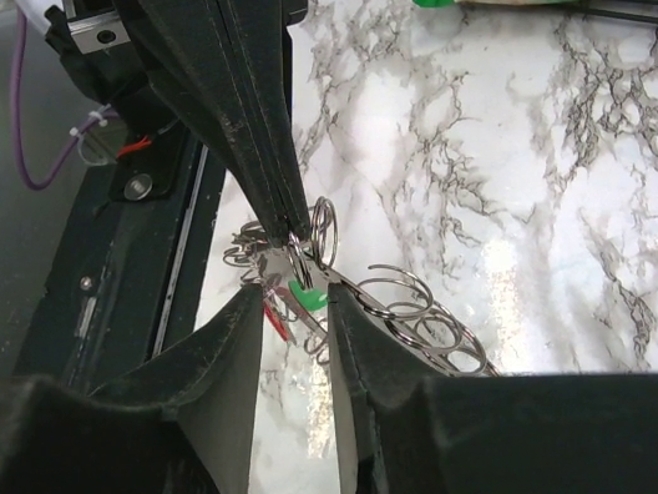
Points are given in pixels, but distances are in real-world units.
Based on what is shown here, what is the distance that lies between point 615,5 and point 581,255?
0.798 feet

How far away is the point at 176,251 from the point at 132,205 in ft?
0.242

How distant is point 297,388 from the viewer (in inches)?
13.31

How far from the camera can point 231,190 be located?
437 mm

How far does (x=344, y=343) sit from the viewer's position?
3.82 inches

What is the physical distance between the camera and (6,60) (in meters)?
0.653

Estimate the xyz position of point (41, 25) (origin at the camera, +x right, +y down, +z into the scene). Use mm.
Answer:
(-229, -176, 373)

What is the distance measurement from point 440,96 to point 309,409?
28.1 centimetres

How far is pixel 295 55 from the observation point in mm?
502

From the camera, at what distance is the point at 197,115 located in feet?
0.504

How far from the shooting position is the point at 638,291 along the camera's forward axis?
12.26 inches

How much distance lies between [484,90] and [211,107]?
0.353 metres

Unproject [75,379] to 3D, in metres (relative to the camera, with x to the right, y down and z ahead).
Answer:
(-0.202, 0.106, 0.383)

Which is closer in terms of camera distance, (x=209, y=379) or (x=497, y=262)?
(x=209, y=379)

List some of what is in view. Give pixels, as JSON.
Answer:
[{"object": "green key", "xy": [308, 295]}]

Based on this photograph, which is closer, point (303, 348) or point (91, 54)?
point (303, 348)

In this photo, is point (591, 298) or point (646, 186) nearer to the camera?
point (591, 298)

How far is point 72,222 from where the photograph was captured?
0.466 metres
